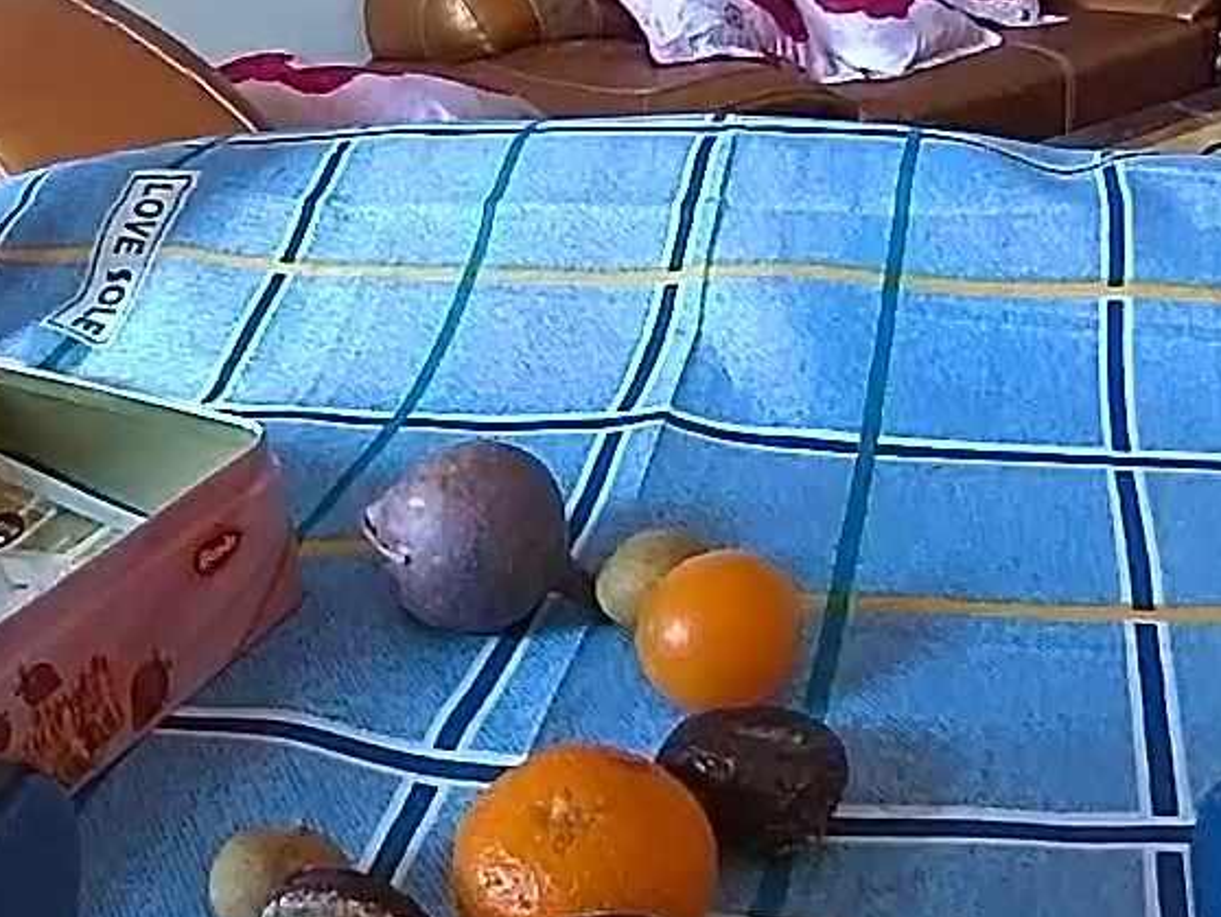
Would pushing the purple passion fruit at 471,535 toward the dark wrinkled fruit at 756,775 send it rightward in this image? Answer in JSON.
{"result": "yes"}

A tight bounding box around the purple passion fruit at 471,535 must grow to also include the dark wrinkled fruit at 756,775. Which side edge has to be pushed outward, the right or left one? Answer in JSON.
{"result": "right"}

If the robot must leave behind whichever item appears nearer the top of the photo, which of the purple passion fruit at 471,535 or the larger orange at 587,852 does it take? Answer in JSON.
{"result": "the larger orange"}

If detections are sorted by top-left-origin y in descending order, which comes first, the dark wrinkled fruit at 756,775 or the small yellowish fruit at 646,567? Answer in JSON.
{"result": "the dark wrinkled fruit"}

